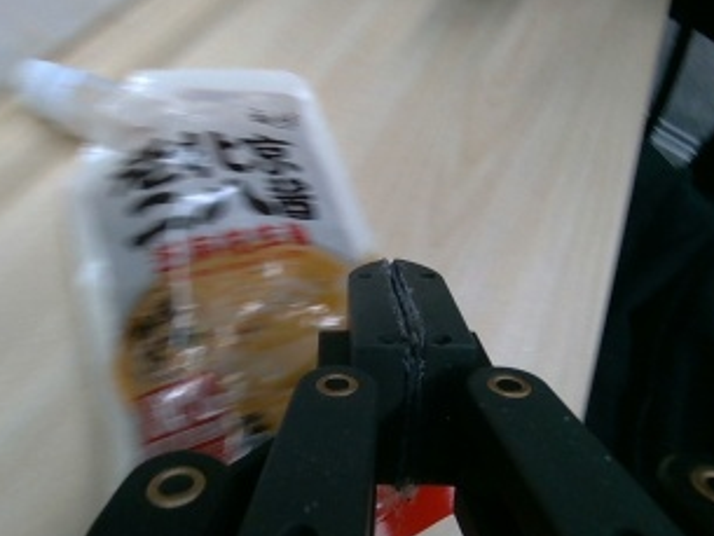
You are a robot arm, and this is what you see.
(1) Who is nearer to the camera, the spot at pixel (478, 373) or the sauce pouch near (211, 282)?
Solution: Should be the spot at pixel (478, 373).
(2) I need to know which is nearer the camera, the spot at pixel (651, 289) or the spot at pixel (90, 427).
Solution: I'd say the spot at pixel (90, 427).
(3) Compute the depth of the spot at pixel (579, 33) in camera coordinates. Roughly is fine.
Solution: 26 centimetres or so.
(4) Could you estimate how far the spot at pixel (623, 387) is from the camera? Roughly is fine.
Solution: 23 centimetres from the camera.
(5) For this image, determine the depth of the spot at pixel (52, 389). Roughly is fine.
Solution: Somewhere near 13 centimetres.
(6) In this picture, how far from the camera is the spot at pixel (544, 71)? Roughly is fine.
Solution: The camera is 24 centimetres from the spot at pixel (544, 71).
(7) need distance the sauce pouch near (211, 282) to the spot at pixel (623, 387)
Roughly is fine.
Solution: I get 19 centimetres.
